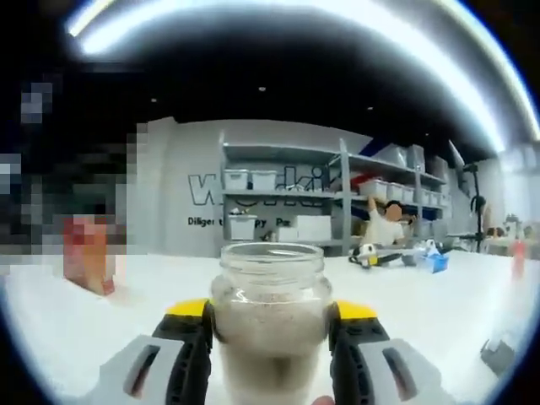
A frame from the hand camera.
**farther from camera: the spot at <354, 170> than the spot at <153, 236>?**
Yes.

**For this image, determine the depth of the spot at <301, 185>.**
2.58 m.

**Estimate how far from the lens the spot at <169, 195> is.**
2.35 m.

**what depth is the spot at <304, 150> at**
2.04 m.

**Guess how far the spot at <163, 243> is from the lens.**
2.23 m.

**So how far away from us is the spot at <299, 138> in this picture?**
2.60 m.

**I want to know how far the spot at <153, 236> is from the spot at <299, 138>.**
2.64 m.

